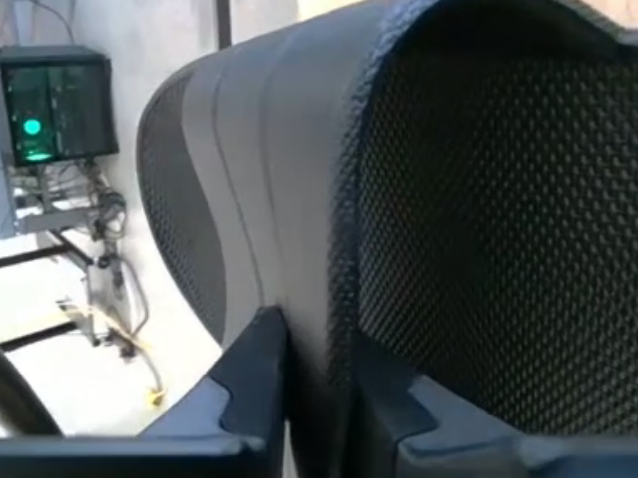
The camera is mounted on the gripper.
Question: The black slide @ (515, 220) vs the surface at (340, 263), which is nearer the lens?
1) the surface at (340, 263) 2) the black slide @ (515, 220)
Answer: 1

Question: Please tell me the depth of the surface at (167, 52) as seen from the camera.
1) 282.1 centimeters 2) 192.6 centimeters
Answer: 2

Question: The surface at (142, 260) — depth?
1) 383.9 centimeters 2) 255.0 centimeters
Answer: 2

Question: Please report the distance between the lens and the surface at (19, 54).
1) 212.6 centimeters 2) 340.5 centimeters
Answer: 1

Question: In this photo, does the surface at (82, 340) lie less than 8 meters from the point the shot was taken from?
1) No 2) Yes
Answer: 2

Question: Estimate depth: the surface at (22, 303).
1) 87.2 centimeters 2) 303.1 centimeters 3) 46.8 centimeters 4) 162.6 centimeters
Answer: 2

